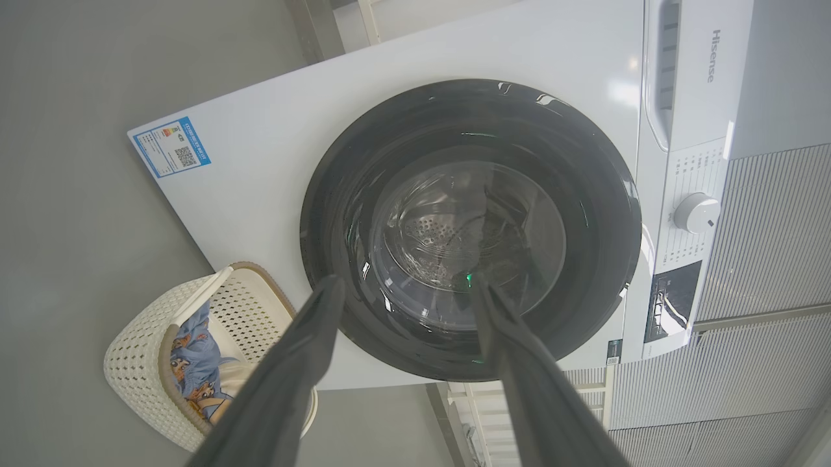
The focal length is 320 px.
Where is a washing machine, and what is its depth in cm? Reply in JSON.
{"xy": [480, 148], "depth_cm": 40.5}
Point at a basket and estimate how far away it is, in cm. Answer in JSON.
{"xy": [252, 312], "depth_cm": 54.5}
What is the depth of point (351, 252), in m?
0.475
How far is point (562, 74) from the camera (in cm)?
35.4
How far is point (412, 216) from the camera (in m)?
0.514
